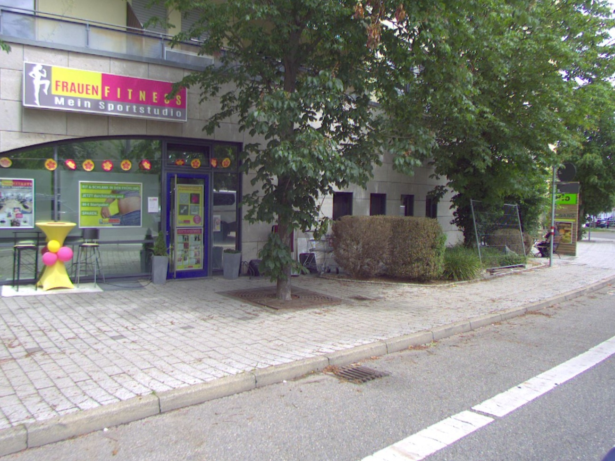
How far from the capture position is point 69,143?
329 inches

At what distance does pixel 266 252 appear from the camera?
7.72 meters

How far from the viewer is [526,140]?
40.6 ft

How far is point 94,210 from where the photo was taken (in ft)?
28.4

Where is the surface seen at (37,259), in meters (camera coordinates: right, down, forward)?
(-4.64, 0.49, 7.63)

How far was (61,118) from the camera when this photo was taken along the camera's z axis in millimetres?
8073

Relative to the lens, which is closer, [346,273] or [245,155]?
[245,155]

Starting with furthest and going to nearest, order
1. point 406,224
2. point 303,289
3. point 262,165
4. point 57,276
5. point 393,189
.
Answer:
point 393,189
point 406,224
point 303,289
point 57,276
point 262,165

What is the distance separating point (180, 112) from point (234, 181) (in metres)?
1.99

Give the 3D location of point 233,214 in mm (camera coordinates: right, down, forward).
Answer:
(-1677, -338, 10528)

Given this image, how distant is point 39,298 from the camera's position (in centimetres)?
705

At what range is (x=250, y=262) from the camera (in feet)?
34.6

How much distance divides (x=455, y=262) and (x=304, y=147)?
704 cm

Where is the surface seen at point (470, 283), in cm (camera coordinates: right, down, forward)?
(360, 114, 1106)

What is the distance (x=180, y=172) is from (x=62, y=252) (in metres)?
2.87

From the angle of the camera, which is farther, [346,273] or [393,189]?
[393,189]

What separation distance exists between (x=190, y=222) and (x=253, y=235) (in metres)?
1.50

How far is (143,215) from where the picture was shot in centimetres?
911

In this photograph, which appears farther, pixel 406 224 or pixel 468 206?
pixel 468 206

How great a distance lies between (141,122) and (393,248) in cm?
604

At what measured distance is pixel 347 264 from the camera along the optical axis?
10814 mm

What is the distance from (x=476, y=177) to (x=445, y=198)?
11.7 ft

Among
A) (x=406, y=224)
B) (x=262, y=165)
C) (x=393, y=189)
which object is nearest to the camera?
(x=262, y=165)
